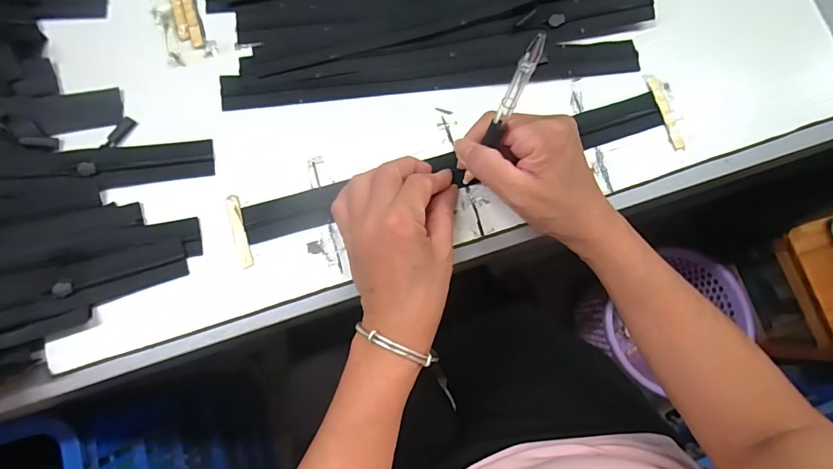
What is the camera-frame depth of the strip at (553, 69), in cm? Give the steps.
Edge pixels: (220, 96), (639, 56)
Real span across the line of sight: about 35.7 cm
Span in the image = sqrt((639 - 220)^2 + (96 - 56)^2) = 421 px
Focal length: about 430 px
Distance = focal length * real span / span in the image = 430 * 35.7 / 421 = 36.5 cm
